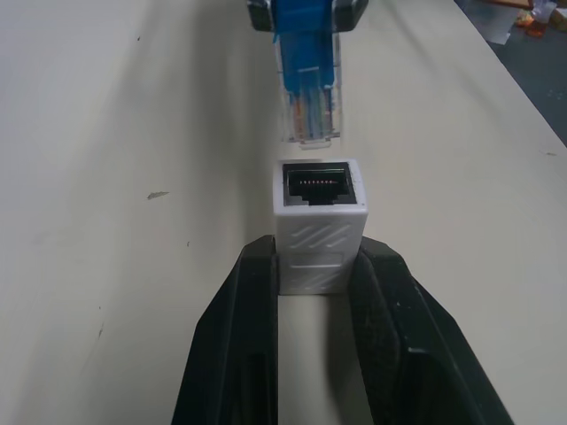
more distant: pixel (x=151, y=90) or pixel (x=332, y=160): pixel (x=151, y=90)
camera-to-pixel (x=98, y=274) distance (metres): 0.102
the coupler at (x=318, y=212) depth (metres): 0.076
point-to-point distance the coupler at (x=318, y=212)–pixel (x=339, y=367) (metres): 0.041
